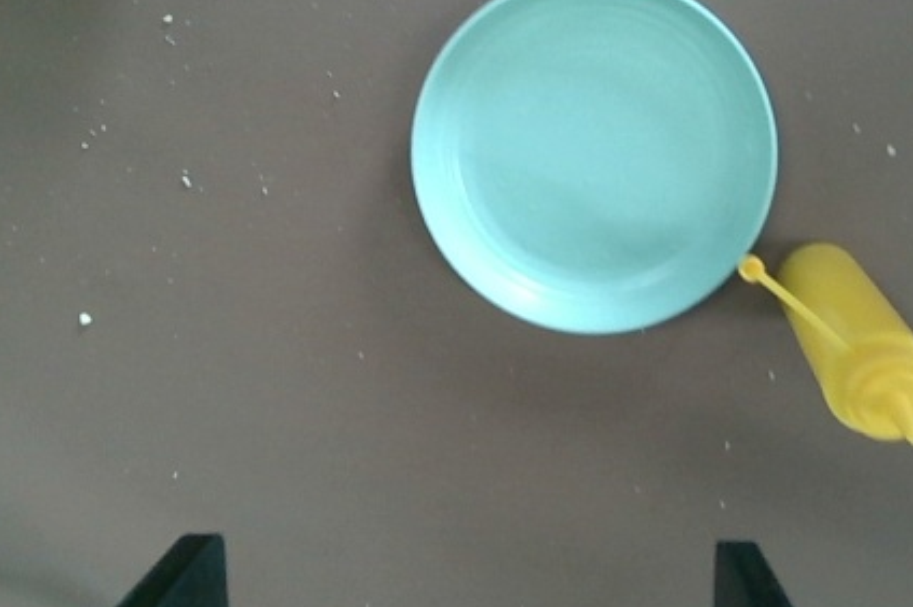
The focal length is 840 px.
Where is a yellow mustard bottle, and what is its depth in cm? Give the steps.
Location: (862, 341)
Edge pixels: (811, 367), (897, 310)
Apparent size = √((897 − 811)² + (367 − 310)²) = 103 px
Actual size ≈ 4.6 cm
Depth = focal length × actual size / apparent size = 840 × 4.6 / 103 = 37.5 cm
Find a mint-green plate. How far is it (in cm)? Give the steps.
Location: (593, 151)
Edge pixels: (410, 152), (778, 152)
Apparent size = 778 − 410 = 368 px
Actual size ≈ 19.9 cm
Depth = focal length × actual size / apparent size = 840 × 19.9 / 368 = 45.4 cm
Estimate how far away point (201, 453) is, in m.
0.566
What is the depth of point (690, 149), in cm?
46.2
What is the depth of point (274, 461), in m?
0.562
